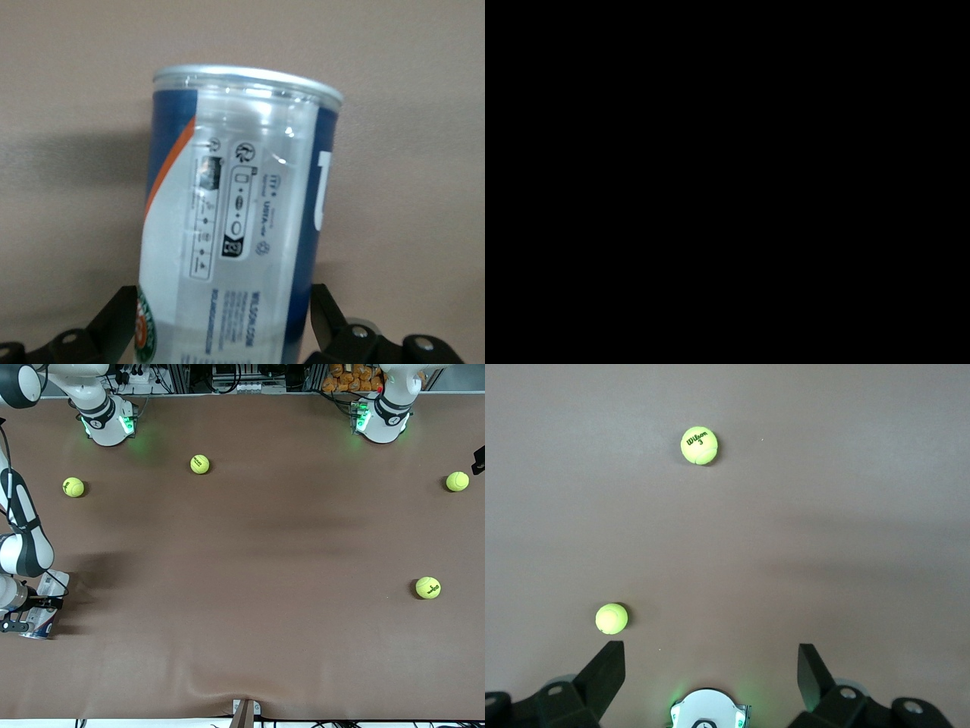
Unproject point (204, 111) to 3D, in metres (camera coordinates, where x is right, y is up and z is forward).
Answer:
(-0.013, 0.023, 0.093)

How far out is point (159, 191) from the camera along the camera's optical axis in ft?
0.333

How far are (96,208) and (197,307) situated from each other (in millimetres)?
89

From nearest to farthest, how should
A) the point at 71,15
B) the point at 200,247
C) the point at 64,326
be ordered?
1. the point at 200,247
2. the point at 71,15
3. the point at 64,326

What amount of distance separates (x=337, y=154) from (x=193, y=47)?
0.094m

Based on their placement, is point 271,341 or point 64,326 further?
point 64,326

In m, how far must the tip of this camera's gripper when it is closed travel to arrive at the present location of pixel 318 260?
0.055

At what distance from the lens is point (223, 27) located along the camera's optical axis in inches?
5.80

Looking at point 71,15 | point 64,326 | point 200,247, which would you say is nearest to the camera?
point 200,247

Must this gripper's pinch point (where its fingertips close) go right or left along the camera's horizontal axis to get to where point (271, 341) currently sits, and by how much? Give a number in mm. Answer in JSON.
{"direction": "right", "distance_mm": 21}

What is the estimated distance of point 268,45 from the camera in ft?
0.491

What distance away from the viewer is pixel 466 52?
156 millimetres

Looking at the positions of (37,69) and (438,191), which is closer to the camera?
(37,69)

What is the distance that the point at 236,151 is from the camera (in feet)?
0.309

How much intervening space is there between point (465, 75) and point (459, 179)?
0.057 metres

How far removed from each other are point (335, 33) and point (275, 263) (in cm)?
12.1

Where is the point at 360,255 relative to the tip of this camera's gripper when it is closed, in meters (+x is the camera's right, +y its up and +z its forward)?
(0.078, 0.018, 0.005)

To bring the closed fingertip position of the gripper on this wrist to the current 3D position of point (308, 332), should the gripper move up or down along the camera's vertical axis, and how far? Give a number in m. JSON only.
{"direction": "down", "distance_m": 0.030}

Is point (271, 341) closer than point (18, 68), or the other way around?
point (271, 341)

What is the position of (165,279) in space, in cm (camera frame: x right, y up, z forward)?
(-2.8, -3.4, 10.3)

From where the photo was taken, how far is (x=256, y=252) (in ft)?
0.329

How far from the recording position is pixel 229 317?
10.2 centimetres

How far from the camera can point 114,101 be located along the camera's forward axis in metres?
0.149

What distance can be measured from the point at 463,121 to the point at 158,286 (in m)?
0.178

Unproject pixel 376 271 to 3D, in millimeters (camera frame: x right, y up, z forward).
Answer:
(77, -52, 171)

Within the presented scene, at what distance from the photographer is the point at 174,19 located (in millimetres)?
145

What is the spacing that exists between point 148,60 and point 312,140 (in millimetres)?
97
